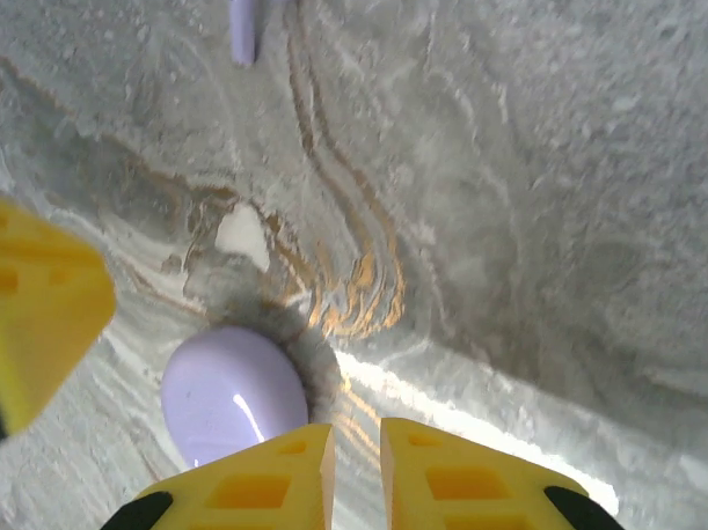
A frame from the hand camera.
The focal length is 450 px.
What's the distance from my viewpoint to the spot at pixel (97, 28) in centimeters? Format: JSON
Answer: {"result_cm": 15.0}
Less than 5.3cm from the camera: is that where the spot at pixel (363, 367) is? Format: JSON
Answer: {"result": false}
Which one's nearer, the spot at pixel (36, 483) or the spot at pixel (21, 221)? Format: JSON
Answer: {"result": "spot at pixel (21, 221)"}
